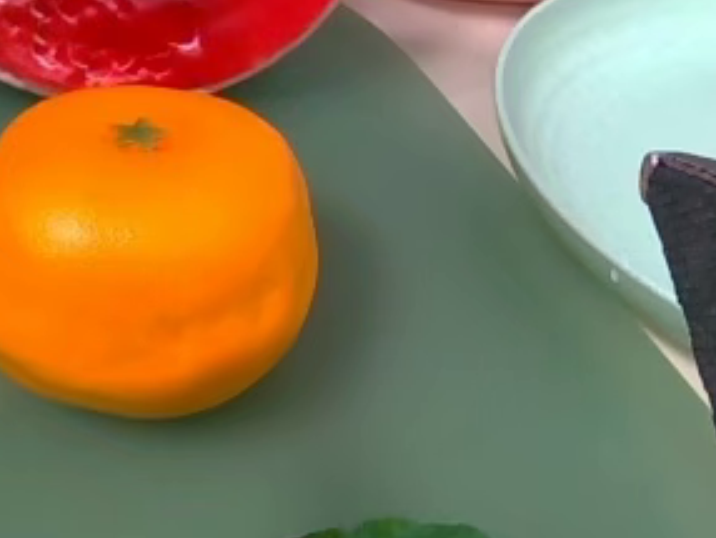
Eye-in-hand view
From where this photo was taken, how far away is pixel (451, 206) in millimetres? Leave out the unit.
268
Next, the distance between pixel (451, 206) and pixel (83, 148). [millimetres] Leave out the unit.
117
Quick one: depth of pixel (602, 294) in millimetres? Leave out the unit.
249
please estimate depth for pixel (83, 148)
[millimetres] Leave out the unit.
178
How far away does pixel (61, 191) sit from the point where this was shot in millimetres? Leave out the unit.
172
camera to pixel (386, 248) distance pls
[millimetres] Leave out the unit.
254
